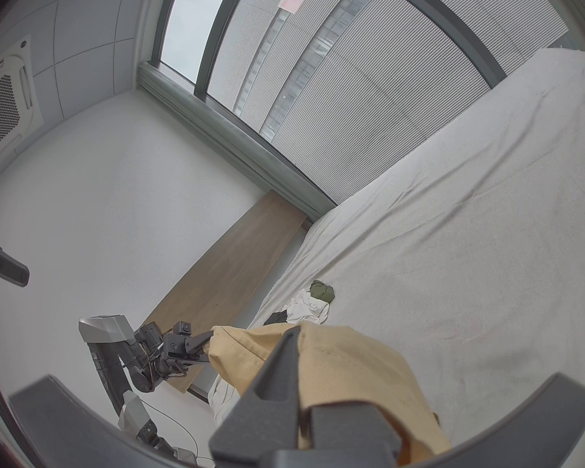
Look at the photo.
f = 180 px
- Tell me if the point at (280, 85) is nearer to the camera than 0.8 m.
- No.
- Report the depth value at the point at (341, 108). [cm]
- 98.8 cm.
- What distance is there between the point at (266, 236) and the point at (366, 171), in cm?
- 84.2 cm.
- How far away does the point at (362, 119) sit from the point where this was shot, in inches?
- 38.3 in.
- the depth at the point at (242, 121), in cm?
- 139.5 cm.
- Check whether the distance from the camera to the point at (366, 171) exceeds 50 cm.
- Yes.
